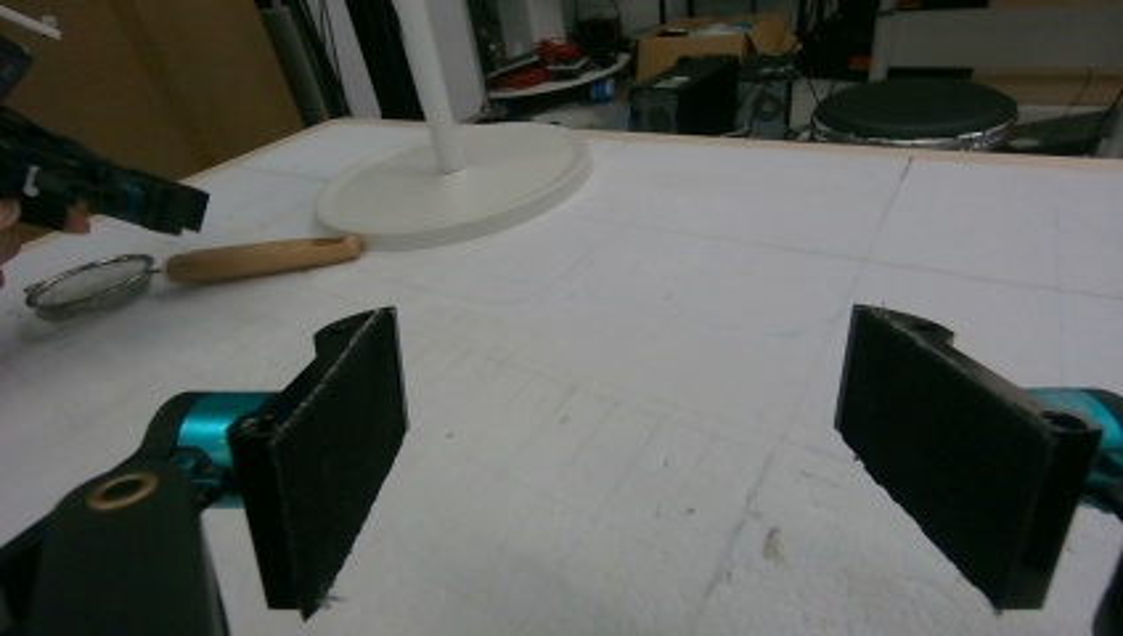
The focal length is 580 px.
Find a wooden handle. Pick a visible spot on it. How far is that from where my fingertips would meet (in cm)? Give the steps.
Where the fingertips would meet: pixel (605, 362), depth ~ 11.2 cm
Wooden handle: pixel (244, 261), depth ~ 35.7 cm
Ahead = object depth - fingertip depth = 35.7 - 11.2 = 24.5 cm
Right of the fingertips ~ -20.5 cm
Down from the fingertips ~ -4.5 cm
Straight-line distance = sqrt(ahead**2 + right**2 + down**2) = sqrt(24.5**2 + (-20.5)**2 + (-4.5)**2) = 32.3 cm
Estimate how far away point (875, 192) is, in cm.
31.4
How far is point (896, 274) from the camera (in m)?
0.25
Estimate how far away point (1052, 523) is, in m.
0.07
